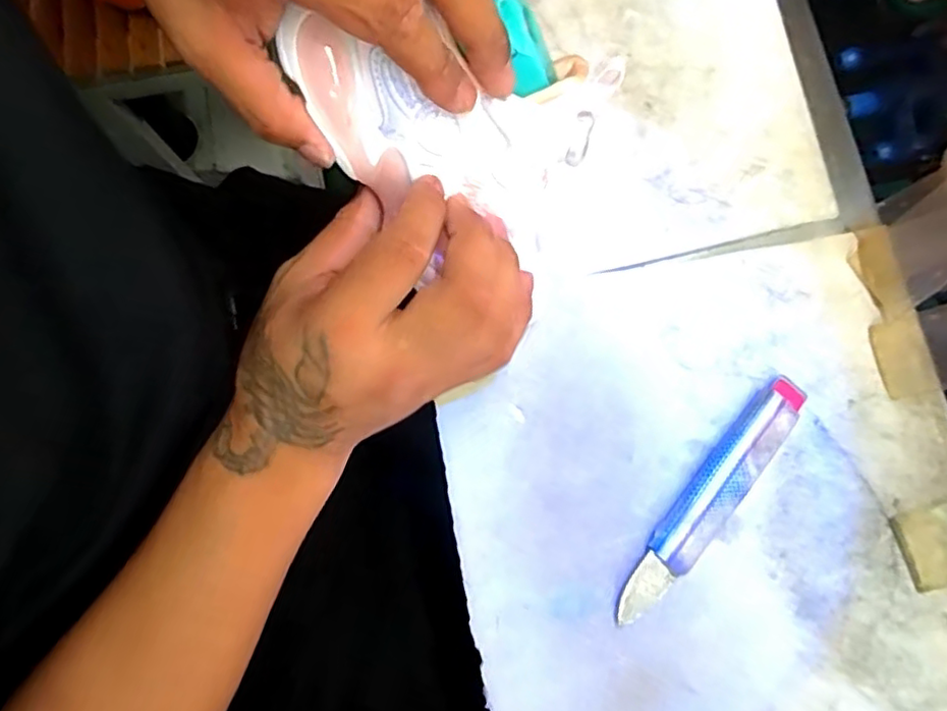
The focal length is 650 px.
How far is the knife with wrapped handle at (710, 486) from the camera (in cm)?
36.7
